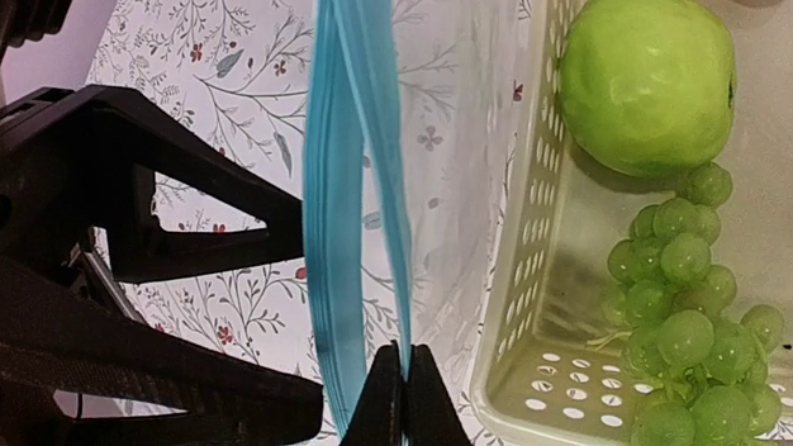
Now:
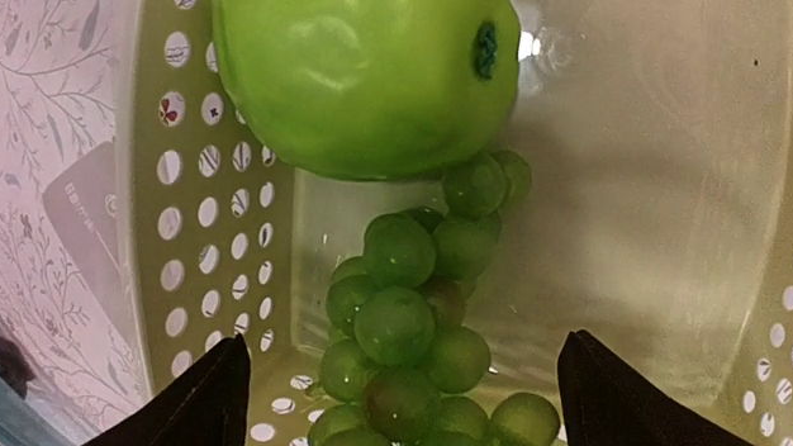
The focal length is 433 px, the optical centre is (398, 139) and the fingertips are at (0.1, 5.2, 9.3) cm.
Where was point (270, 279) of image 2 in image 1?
[540, 267]
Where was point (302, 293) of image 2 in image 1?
[549, 286]
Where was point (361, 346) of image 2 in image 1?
[667, 273]
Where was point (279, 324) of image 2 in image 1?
[533, 312]
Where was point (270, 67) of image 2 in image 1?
[634, 85]
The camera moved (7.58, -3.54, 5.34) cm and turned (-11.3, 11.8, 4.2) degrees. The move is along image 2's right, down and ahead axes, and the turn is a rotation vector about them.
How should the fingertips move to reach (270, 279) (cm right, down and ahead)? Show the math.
Match in image 1: (540, 267)
Lens distortion: too large to triangulate
Depth by eye ≈ 15.2 cm
Right of the camera ≈ -4.8 cm
Down from the camera ≈ 5.2 cm
From the fingertips = (right, down, depth) − fingertips = (-4.8, 5.2, 15.2) − (0.1, 5.2, 9.3) = (-4.9, 0.0, 5.9) cm
Between the fingers? no
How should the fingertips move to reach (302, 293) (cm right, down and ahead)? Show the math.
Match in image 1: (549, 286)
Lens distortion: too large to triangulate
Depth by eye ≈ 16.9 cm
Right of the camera ≈ -4.0 cm
Down from the camera ≈ 6.4 cm
From the fingertips = (right, down, depth) − fingertips = (-4.0, 6.4, 16.9) − (0.1, 5.2, 9.3) = (-4.1, 1.2, 7.6) cm
Between the fingers? no
